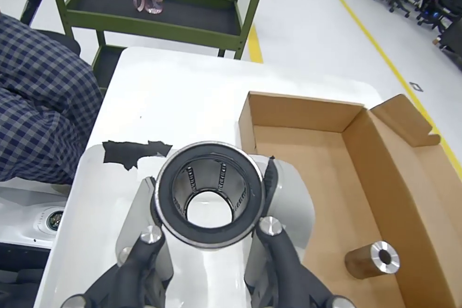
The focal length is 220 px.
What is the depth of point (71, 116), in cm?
53.6
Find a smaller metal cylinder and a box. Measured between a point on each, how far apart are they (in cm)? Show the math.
Smaller metal cylinder: pixel (377, 259), depth ≈ 25.6 cm
Box: pixel (377, 173), depth ≈ 34.5 cm
Difference across the image ≈ 12.1 cm
Depth difference = 34.5 − 25.6 = 8.9 cm
Distance = √(difference across the image² + depth difference²) = √(12.1² + 8.9²) = 15.0 cm
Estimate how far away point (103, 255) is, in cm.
26.1
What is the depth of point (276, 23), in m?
1.972
